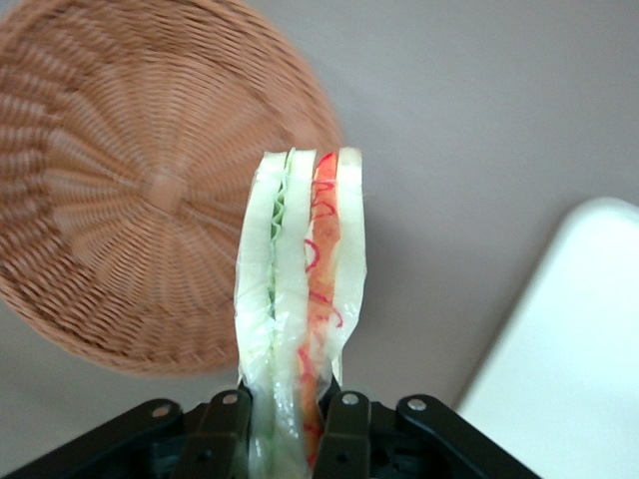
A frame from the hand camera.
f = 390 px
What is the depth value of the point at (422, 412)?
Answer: Close to 10.7 cm.
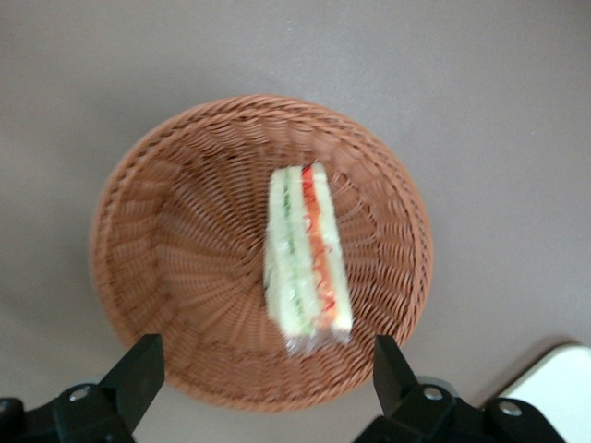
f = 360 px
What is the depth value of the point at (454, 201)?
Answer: Close to 34.6 cm.
